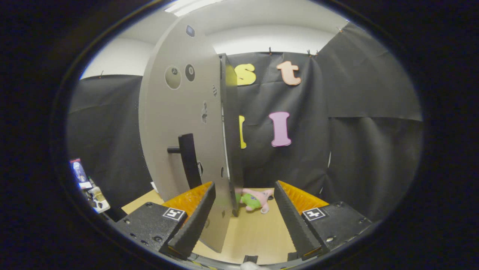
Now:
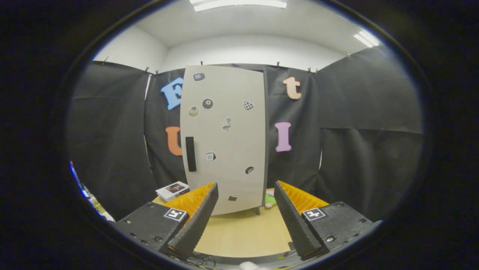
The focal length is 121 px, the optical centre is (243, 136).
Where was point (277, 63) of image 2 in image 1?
[269, 49]
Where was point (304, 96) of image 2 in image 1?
[304, 81]
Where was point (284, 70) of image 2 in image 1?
[279, 55]
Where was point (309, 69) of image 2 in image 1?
[308, 52]
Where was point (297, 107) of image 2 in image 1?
[297, 94]
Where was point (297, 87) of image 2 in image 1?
[294, 71]
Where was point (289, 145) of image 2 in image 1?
[288, 138]
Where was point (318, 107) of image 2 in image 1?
[323, 93]
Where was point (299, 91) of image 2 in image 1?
[298, 76]
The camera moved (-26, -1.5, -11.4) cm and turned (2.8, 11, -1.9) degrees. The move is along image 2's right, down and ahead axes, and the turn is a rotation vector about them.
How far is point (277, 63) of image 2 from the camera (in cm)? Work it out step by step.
Match in image 1: (269, 49)
Lens distortion: too large to triangulate
Depth by eye ≈ 106.7 cm
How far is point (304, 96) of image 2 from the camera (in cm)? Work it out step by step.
Match in image 1: (304, 81)
Lens distortion: too large to triangulate
Depth by eye ≈ 109.9 cm
